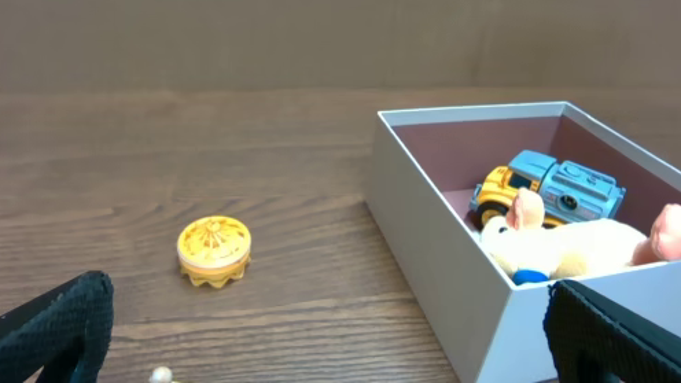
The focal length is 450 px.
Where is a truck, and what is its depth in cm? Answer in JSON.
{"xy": [582, 192], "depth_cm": 33.0}
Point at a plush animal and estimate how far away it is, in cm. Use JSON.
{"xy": [588, 247], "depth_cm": 28.8}
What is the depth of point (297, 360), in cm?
26.8
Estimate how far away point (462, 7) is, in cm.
61.3
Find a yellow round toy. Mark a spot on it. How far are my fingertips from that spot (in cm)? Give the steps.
Where the fingertips would meet: at (327, 295), depth ≈ 9.5 cm
Yellow round toy: at (216, 238), depth ≈ 31.8 cm
Forward = object depth - fingertip depth = 31.8 - 9.5 = 22.3 cm
Right of the fingertips ≈ -8.2 cm
Down from the fingertips ≈ 3.8 cm
Distance = √(forward² + right² + down²) = √(22.3² + (-8.2)² + 3.8²) = 24.1 cm
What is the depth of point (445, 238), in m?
0.267
